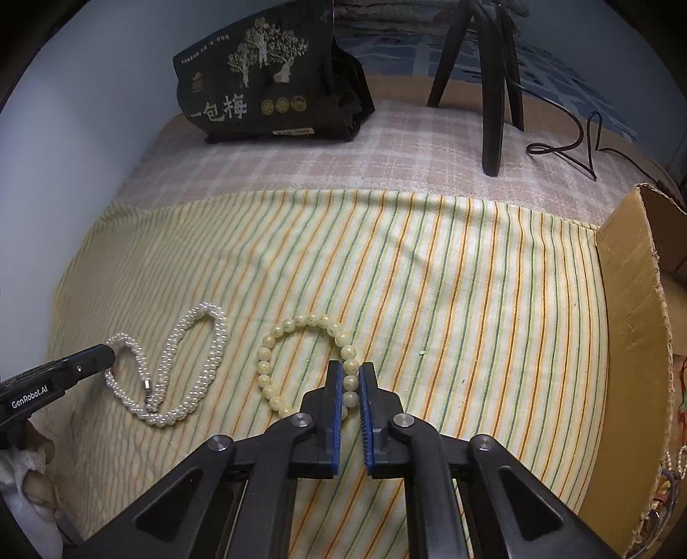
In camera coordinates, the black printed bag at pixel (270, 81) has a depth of 0.177 metres.
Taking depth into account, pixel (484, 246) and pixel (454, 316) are 0.050 metres apart.
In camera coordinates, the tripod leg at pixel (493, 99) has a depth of 0.140 metres.
